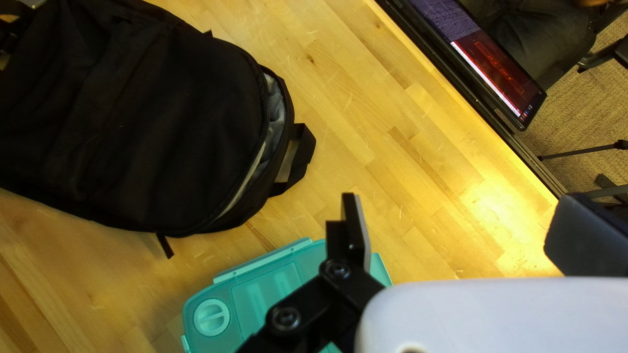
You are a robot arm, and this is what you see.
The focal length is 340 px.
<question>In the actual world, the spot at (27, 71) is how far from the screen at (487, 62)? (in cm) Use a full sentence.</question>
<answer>The Euclidean distance from the spot at (27, 71) to the screen at (487, 62) measures 70.7 centimeters.</answer>
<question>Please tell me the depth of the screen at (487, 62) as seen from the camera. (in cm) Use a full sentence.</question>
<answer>From where the picture was taken, the screen at (487, 62) is about 62.3 centimeters away.</answer>
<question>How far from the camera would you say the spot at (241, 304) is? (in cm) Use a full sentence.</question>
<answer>The depth of the spot at (241, 304) is 41.5 centimeters.</answer>
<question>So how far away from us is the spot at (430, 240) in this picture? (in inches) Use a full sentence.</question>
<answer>Relative to the camera, the spot at (430, 240) sits at a depth of 20.7 inches.</answer>
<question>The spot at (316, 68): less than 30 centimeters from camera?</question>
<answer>nope</answer>
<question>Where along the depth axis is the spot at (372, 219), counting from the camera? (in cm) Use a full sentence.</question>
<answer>Relative to the camera, the spot at (372, 219) sits at a depth of 52.3 centimeters.</answer>
